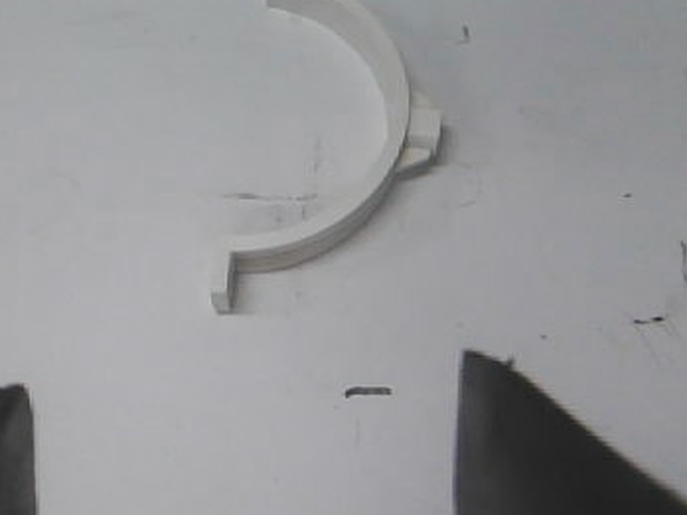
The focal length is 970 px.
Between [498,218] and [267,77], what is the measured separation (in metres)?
0.103

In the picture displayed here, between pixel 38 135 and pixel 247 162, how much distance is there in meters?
0.082

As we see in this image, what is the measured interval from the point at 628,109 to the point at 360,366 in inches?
5.61

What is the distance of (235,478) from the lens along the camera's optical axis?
318 millimetres

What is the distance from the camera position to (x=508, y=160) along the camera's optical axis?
36.6cm

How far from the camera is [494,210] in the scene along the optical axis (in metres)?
0.358

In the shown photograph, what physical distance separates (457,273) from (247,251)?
7.4cm

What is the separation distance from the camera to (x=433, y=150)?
360 mm

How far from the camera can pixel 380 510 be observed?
12.49 inches

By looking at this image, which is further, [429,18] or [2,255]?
[429,18]

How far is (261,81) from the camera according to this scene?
375 millimetres

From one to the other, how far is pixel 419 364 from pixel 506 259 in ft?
0.163

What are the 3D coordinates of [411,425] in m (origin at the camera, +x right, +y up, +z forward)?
(0.022, -0.054, 0.328)

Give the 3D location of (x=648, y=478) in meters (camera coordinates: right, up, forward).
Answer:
(0.026, -0.019, 0.091)

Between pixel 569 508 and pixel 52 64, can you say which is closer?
pixel 569 508

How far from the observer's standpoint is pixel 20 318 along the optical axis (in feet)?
1.094

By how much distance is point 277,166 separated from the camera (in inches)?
14.23

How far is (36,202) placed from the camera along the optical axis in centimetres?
35.0

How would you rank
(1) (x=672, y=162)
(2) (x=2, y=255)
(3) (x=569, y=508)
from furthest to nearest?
(1) (x=672, y=162)
(2) (x=2, y=255)
(3) (x=569, y=508)

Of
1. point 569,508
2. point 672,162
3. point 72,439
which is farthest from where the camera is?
point 672,162

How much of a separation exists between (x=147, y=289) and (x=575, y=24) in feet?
0.645

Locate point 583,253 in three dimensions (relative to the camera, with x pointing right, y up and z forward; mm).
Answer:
(83, 2, 353)

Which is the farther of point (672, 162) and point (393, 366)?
point (672, 162)
